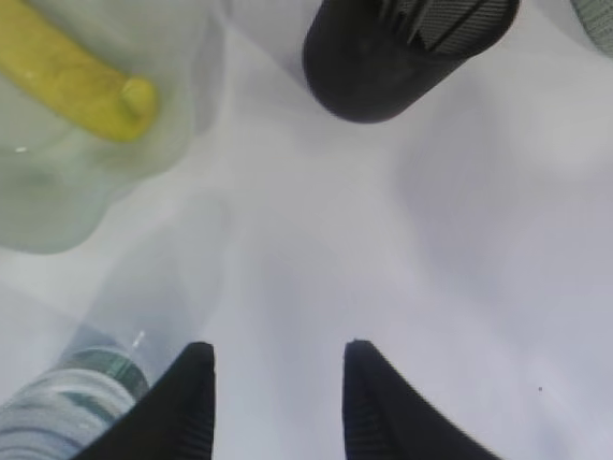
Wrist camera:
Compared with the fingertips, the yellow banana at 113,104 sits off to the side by 7.6cm to the left.
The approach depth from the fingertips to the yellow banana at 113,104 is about 15.2cm.
